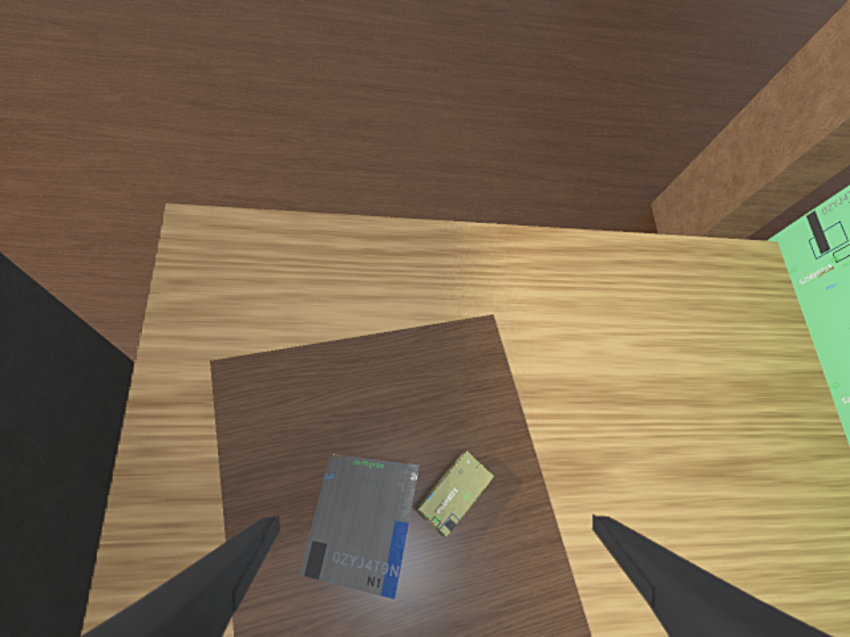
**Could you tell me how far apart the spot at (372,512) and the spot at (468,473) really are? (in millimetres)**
approx. 104mm

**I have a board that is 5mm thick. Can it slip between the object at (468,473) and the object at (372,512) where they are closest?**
yes

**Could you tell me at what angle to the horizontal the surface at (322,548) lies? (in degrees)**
approx. 31 deg

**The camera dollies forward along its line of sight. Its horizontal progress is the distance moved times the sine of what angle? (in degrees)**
approx. 25 deg

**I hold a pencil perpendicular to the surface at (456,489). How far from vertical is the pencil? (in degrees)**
approx. 0 deg

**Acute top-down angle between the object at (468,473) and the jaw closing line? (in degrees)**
approx. 48 deg

